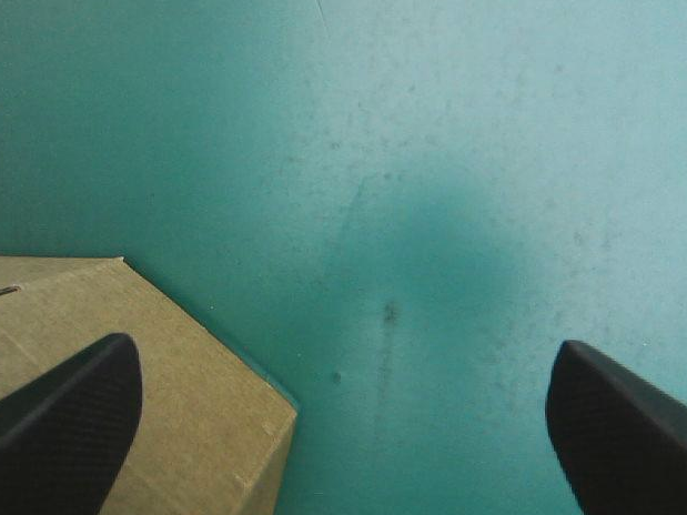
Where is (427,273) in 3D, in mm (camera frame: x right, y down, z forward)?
(36, 7, 233)

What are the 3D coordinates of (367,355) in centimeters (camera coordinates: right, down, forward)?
(1.1, 4.3, 24.1)

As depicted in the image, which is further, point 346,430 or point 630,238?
point 346,430

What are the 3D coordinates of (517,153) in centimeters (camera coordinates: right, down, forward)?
(7.0, -4.2, 22.1)

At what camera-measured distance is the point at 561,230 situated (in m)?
0.22

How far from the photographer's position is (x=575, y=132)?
0.22 m

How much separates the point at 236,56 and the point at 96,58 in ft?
0.22

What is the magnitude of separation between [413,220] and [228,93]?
0.322 ft

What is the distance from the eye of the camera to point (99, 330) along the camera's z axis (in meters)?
0.20

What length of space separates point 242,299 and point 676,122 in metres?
0.19

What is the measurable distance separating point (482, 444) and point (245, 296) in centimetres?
12.0

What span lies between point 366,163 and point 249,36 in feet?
0.25

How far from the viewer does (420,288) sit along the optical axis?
0.23 meters

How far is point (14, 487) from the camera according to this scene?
0.08 meters

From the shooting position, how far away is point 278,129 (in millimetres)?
236

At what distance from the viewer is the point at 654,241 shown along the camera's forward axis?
0.22m

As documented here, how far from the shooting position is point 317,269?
240 millimetres

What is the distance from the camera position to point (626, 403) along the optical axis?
0.10 metres

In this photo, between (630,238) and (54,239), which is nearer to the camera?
(630,238)

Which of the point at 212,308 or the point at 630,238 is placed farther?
the point at 212,308

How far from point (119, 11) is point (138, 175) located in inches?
2.88
